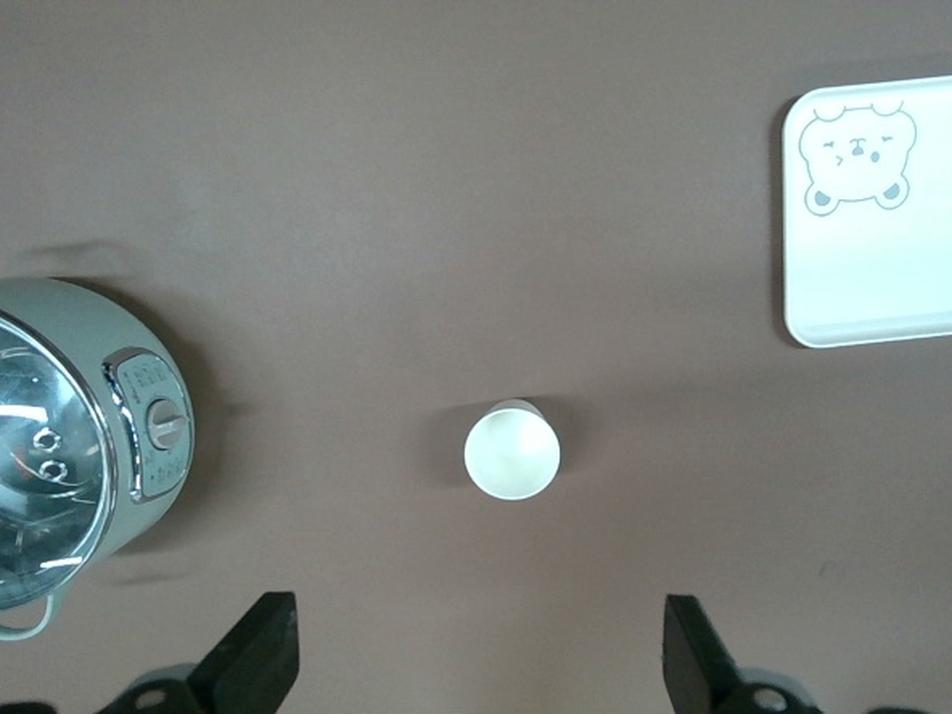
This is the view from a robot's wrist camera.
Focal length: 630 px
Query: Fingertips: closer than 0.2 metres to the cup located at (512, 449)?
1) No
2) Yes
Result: 1) No
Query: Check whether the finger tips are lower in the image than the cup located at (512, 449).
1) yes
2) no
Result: 1) yes
